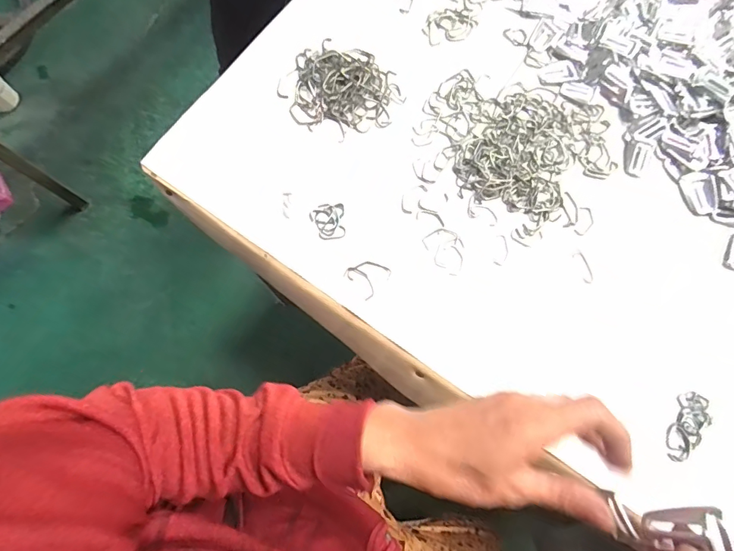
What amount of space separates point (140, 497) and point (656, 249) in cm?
49.8

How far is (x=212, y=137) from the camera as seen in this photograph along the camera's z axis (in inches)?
18.17

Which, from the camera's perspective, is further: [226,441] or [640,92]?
[640,92]

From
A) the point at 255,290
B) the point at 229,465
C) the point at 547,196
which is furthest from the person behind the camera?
the point at 255,290

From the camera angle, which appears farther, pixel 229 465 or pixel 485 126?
pixel 485 126

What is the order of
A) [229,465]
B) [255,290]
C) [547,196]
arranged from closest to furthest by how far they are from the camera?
[229,465] → [547,196] → [255,290]

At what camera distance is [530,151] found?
0.47m

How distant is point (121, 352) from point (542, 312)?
1179 millimetres

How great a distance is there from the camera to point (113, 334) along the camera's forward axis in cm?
122.8

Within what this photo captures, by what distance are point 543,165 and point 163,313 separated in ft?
3.63

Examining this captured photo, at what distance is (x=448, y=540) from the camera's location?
61.4 centimetres

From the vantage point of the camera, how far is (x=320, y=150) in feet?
1.51

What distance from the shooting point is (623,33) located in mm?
485

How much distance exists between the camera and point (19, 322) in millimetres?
1211

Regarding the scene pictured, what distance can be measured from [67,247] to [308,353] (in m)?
0.72

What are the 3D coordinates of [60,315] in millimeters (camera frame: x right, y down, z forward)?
(-853, 112, 1218)

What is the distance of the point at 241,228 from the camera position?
1.449 feet

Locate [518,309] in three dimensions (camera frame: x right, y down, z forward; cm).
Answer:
(14.9, 3.4, 42.9)

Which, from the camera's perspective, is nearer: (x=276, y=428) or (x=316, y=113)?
(x=276, y=428)

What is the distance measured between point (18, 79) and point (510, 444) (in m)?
1.74

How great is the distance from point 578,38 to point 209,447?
21.45 inches

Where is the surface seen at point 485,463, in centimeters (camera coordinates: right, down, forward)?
(6.6, 10.4, 24.2)

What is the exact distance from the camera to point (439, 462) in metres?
0.25
